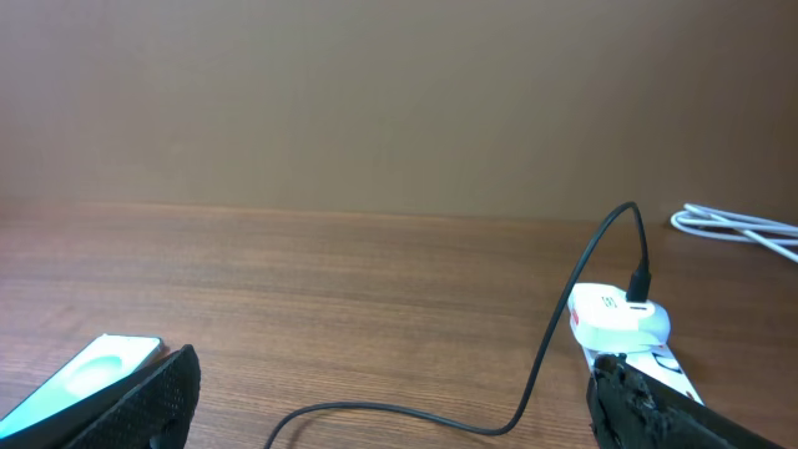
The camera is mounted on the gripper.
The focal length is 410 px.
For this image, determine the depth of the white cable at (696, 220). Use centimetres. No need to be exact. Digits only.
58

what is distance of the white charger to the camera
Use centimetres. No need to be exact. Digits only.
32

